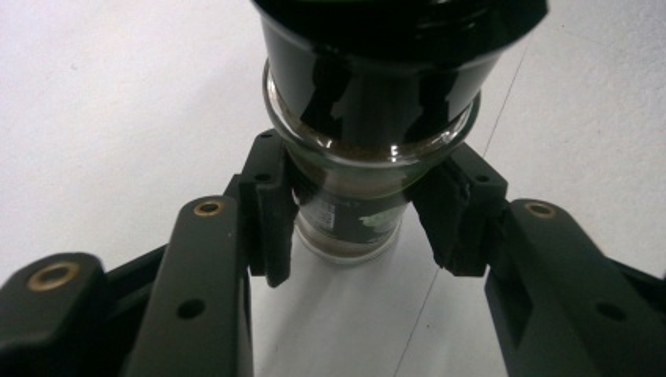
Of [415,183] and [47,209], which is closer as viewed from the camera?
[415,183]

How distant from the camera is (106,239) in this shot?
13.1cm

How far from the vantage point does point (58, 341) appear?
40mm

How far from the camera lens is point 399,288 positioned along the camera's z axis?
125 millimetres

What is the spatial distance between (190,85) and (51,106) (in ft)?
0.209

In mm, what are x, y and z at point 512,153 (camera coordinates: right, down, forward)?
(80, -16, 150)

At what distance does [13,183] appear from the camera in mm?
140

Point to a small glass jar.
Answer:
[369,118]

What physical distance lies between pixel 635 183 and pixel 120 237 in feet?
0.700

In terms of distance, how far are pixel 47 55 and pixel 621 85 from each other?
28.7 centimetres

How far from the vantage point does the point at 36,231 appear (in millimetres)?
132

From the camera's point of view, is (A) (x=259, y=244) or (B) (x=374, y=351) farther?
(B) (x=374, y=351)

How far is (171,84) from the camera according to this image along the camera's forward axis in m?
0.164

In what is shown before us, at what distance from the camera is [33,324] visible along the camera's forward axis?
0.040 metres

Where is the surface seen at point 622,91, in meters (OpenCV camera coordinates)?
(0.142, -0.048, 0.166)

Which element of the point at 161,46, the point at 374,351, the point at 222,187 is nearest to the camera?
the point at 374,351

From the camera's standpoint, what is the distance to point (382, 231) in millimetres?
95

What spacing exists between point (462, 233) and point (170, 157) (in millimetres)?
125
